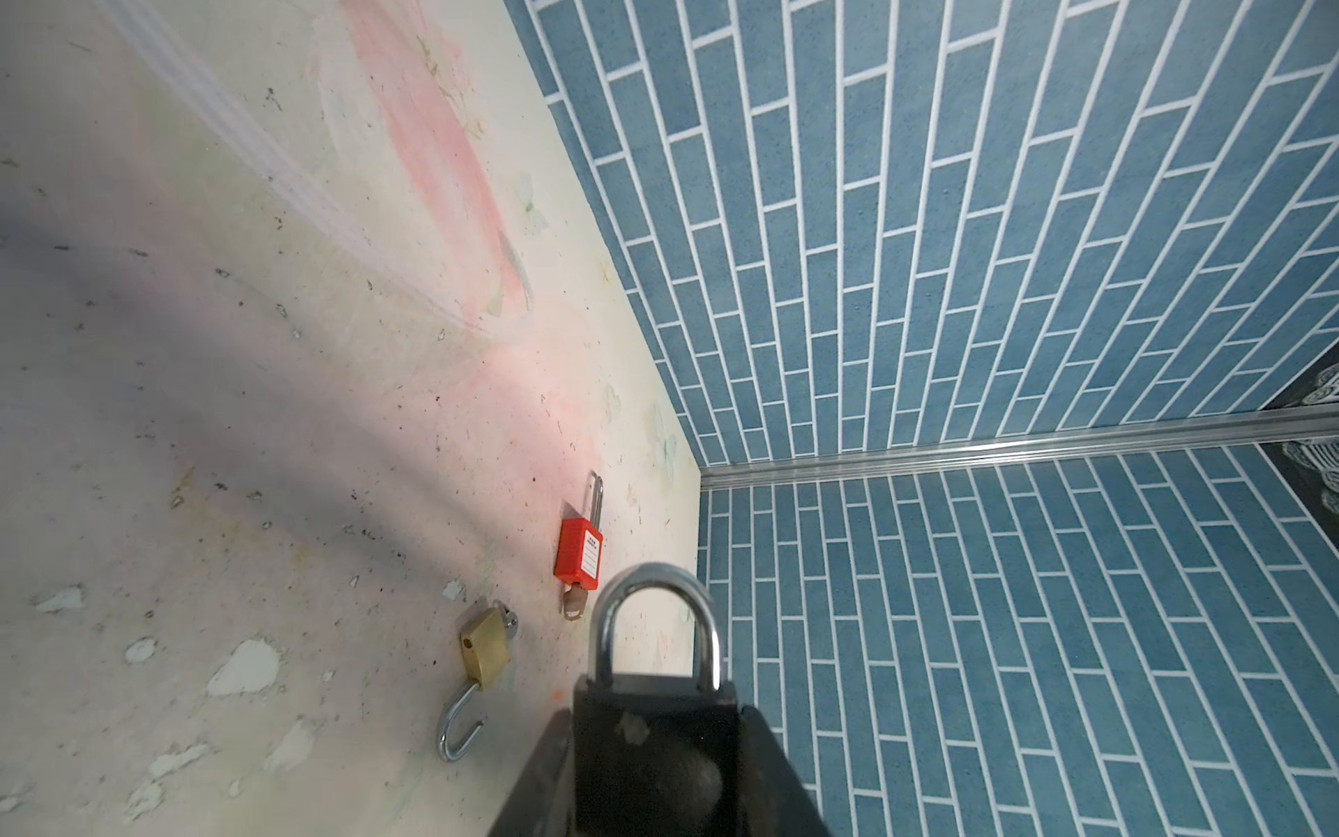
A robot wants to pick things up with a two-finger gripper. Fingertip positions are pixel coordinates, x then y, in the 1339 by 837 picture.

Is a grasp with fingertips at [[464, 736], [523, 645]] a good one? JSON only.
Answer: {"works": false, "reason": "misses"}

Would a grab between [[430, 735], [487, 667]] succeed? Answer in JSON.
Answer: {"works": false, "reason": "finger_hits_object"}

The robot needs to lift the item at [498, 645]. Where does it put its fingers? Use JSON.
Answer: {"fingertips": [[436, 697], [515, 611]]}

